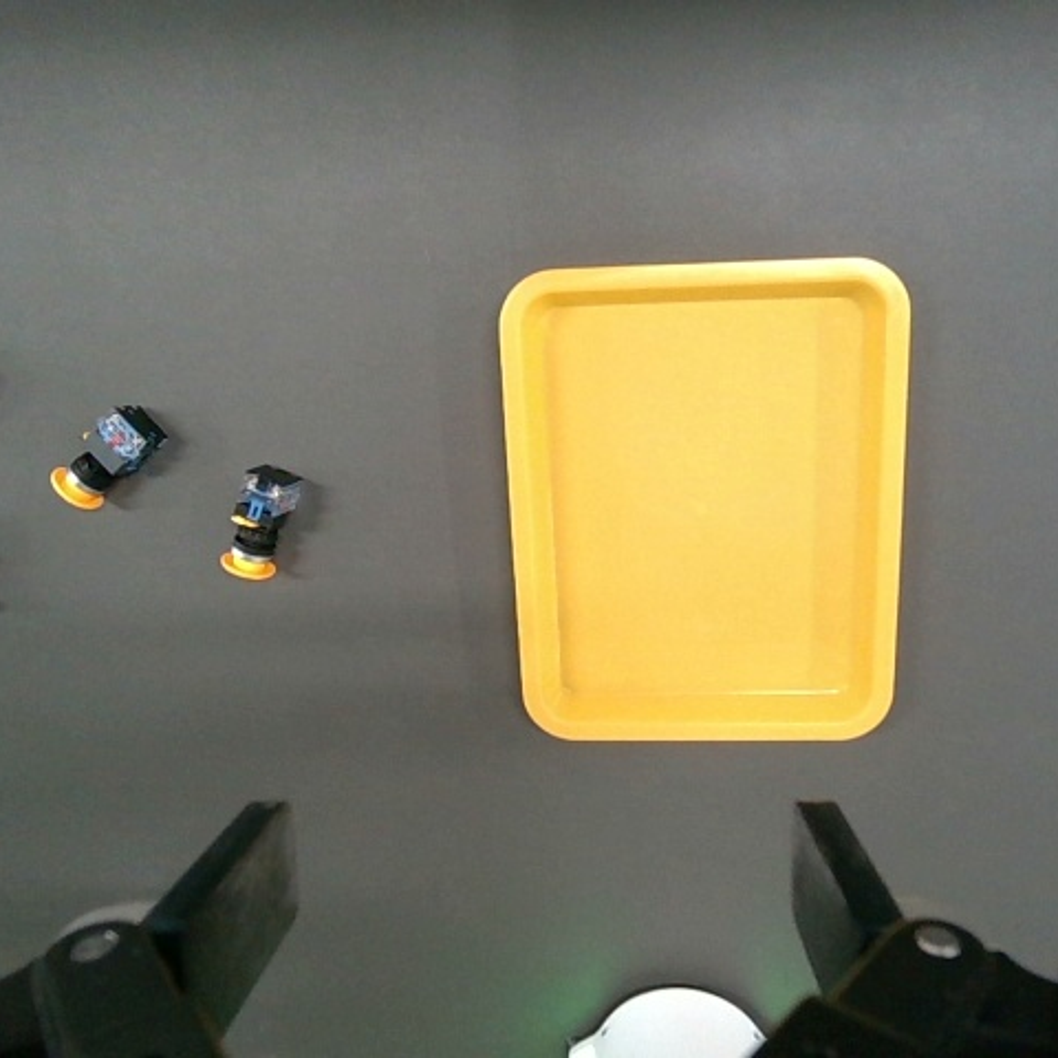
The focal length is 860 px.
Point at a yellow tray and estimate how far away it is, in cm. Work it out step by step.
Position in the image: (706, 497)
Endpoints: (705, 263), (705, 739)
Size in the image = 739 - 263 = 476 px
Actual size ≈ 33.6 cm
Distance from the camera = focal length × actual size / size in the image = 860 × 33.6 / 476 = 60.7 cm
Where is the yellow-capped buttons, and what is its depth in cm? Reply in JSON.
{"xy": [109, 455], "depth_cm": 62.1}
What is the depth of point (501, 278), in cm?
58.5
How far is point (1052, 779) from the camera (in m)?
0.637
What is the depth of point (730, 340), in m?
0.580
